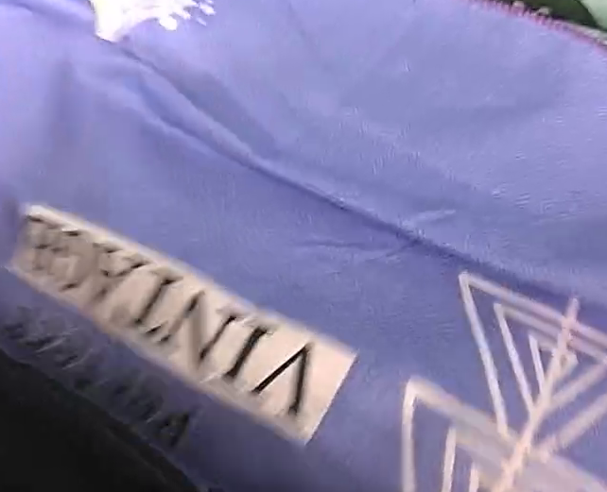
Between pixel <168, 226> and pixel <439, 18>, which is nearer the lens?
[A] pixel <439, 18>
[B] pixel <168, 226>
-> B
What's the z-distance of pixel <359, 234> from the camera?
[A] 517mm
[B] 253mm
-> B
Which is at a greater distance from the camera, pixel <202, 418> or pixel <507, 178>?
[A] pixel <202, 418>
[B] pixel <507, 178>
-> B
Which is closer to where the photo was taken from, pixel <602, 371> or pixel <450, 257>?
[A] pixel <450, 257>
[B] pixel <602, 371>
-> B
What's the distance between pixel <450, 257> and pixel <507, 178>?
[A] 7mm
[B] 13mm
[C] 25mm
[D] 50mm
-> D
